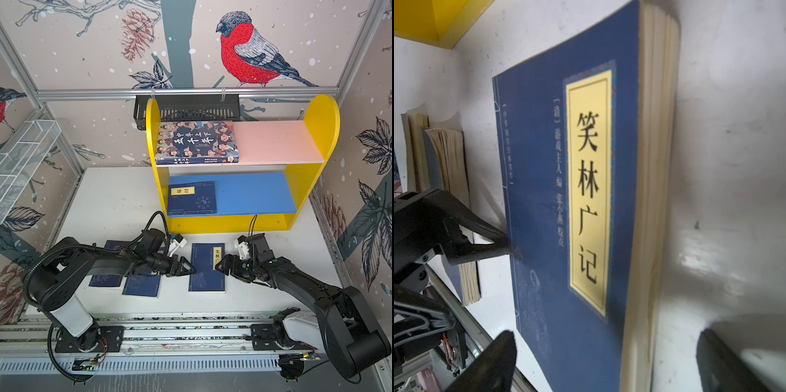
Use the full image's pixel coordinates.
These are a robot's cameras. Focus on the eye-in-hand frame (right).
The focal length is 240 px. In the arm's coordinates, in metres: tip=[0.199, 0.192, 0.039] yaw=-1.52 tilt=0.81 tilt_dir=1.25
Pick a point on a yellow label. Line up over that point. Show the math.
Yellow label: at (590, 204)
Where the gripper would land: (617, 330)
Offset right in the image ≈ -0.016 m
Offset up in the image ≈ 0.049 m
Image right, in the arm's axes = (cos(yaw), sin(yaw)) = (cos(-1.52), sin(-1.52)) = (0.051, -0.999)
Image up, in the arm's axes = (-sin(yaw), cos(yaw)) = (0.999, 0.051)
Move = offset right × image right + offset up × image up = -0.016 × (0.051, -0.999) + 0.049 × (0.999, 0.051) = (0.048, 0.018) m
Goal = tip + move = (0.199, 0.192) + (0.048, 0.018) = (0.247, 0.210) m
Distance to move = √(0.048² + 0.018²) = 0.051 m
Lined up before the move (within 0.02 m)? 0.051 ≥ 0.02, so no
